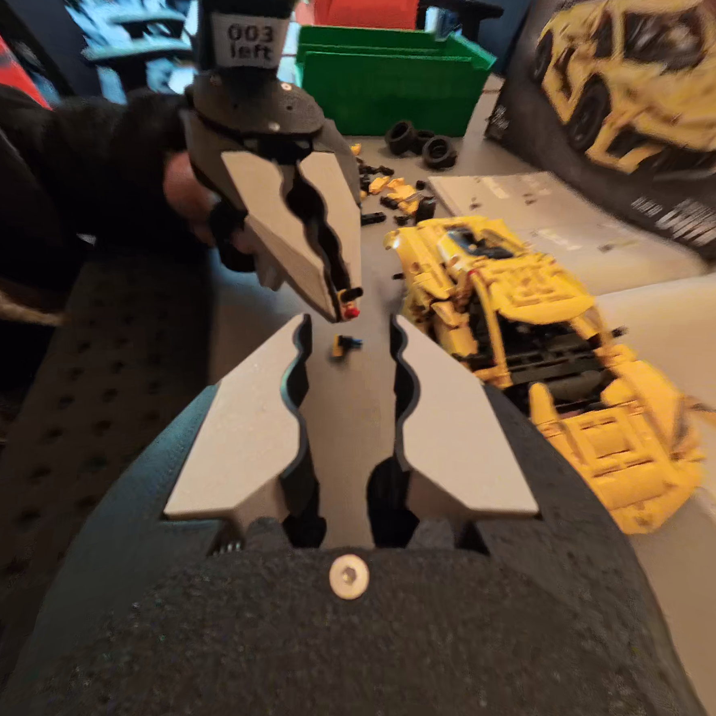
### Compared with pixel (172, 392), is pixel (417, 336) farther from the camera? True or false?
false

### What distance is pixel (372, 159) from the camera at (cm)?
48.0 cm

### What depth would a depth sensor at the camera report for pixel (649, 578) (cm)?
17.9 cm

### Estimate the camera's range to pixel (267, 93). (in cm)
18.6 cm

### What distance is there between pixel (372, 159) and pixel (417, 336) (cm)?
46.5 cm

